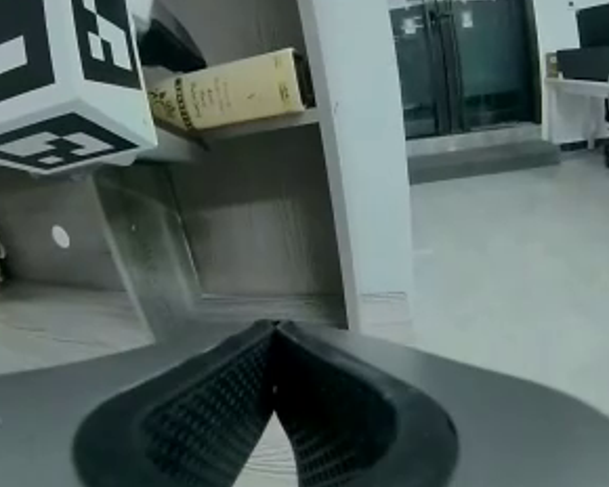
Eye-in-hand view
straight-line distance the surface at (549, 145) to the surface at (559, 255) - 157.1 centimeters
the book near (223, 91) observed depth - 19.4 centimeters
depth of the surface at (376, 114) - 33.8 centimeters
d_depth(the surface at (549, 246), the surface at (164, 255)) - 114.5 centimeters
